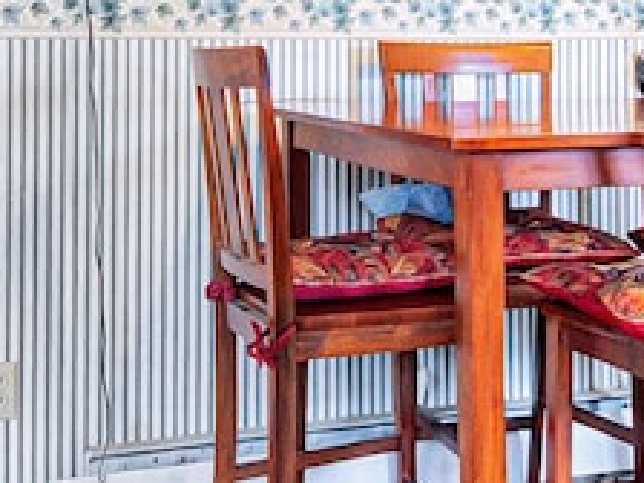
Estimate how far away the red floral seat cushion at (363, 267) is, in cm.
218.8
